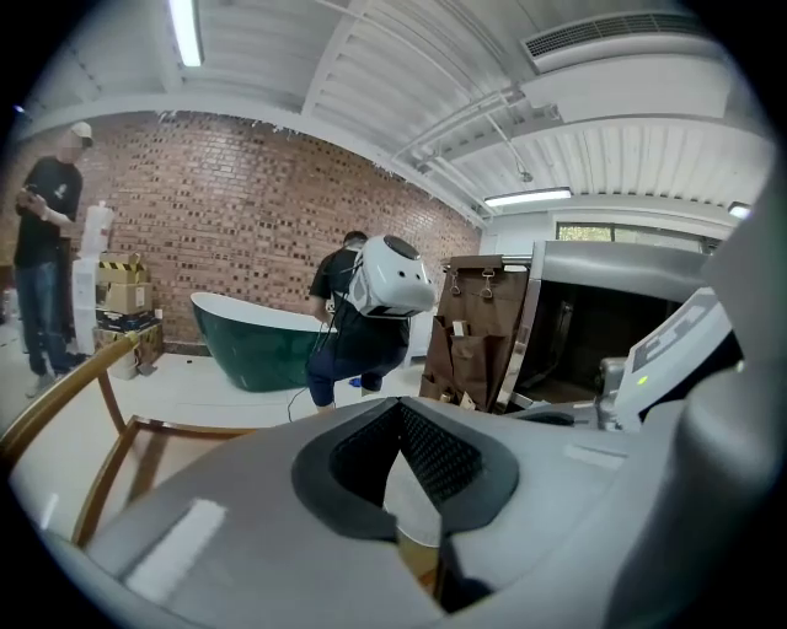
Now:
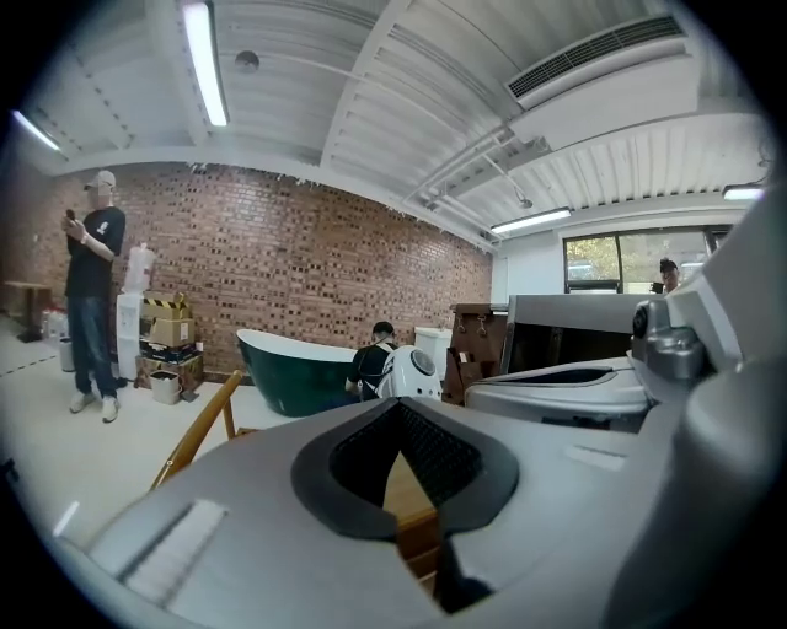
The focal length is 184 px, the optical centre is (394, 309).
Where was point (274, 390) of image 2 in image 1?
[234, 362]
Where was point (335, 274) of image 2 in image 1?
[308, 233]
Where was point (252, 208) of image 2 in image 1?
[221, 157]
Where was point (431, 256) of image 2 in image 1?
[417, 222]
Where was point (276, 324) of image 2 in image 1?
[239, 288]
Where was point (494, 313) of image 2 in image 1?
[506, 269]
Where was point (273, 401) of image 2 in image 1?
[234, 375]
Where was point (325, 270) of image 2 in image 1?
[297, 228]
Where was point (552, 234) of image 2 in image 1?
[547, 215]
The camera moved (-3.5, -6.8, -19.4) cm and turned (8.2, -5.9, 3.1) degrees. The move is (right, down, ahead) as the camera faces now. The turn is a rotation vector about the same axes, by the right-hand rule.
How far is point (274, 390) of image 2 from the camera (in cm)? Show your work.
Same point in image 1: (234, 362)
Lens distortion: too large to triangulate
Depth: about 129.3 cm
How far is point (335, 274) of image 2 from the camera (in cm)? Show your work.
Same point in image 1: (308, 233)
Lens distortion: too large to triangulate
Depth: about 210.9 cm
